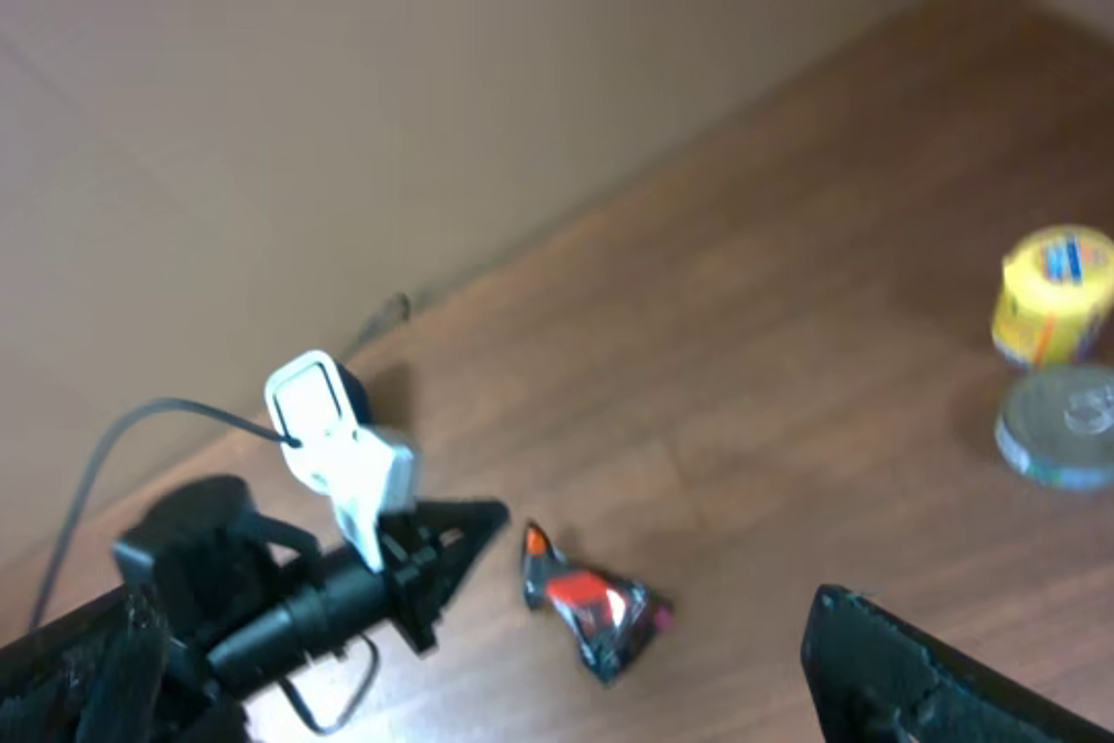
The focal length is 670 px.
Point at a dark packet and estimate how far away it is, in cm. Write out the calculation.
Position in the image: (611, 609)
Edges: (525, 532), (642, 649)
Apparent size = sqrt((642 - 525)**2 + (649 - 532)**2) = 165 px
True size ~ 12.7 cm
Depth = focal length * true size / apparent size = 670 * 12.7 / 165 = 51.6 cm
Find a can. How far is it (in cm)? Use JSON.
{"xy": [1061, 287], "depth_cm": 39.8}
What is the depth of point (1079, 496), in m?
0.428
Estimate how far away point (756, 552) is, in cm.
50.2
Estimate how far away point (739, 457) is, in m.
0.542
